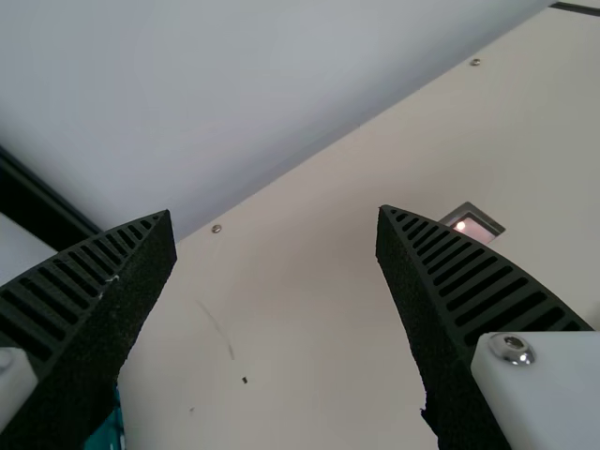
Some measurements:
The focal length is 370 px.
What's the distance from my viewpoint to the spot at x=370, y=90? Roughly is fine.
50 cm

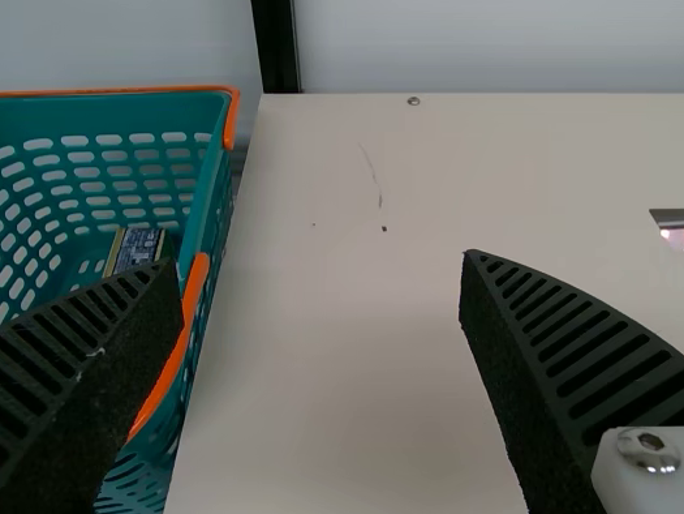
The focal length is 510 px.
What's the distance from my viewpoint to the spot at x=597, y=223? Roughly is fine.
41 cm

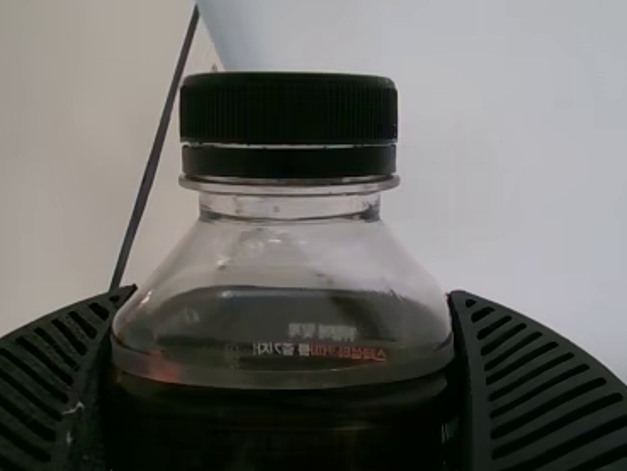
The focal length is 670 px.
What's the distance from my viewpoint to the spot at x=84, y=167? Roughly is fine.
51 cm

